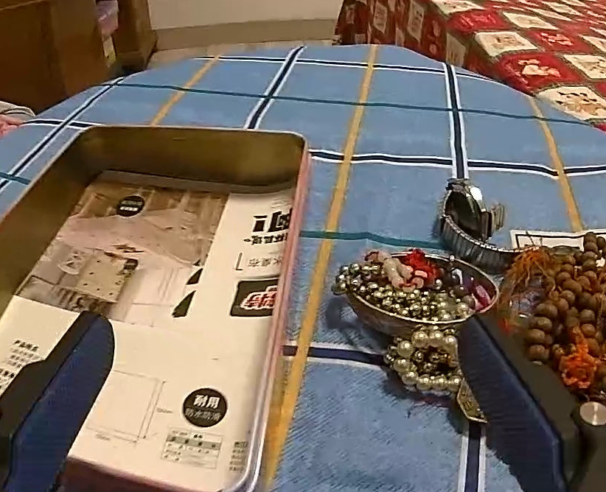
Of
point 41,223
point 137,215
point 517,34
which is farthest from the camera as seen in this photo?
point 517,34

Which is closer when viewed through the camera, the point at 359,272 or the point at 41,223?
the point at 359,272

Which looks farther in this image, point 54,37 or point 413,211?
point 54,37

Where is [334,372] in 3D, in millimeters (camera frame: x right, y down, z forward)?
(14, 55, 192)

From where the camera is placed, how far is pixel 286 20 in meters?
2.066

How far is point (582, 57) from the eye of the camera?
19.27 inches

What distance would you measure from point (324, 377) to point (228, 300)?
0.203ft

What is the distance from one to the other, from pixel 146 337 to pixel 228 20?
2196 mm

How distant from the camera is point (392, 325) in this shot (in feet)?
0.605

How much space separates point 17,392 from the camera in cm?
7.2

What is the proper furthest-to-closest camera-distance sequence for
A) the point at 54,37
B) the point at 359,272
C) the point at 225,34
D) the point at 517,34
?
the point at 225,34 → the point at 54,37 → the point at 517,34 → the point at 359,272

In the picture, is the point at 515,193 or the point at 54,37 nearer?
the point at 515,193

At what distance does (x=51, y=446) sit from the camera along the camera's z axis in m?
0.072

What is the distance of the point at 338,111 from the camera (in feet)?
1.149

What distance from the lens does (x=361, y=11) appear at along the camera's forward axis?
1.232m

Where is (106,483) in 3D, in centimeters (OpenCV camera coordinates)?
(-6.1, 7.8, 12.1)

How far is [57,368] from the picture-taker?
0.081m

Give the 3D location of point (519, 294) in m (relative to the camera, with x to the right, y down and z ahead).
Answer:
(0.101, 0.025, 0.196)

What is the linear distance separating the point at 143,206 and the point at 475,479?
233mm

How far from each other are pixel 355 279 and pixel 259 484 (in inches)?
3.85

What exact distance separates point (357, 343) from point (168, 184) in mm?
160

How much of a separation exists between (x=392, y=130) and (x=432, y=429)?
0.226 m

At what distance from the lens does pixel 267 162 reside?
0.864 ft
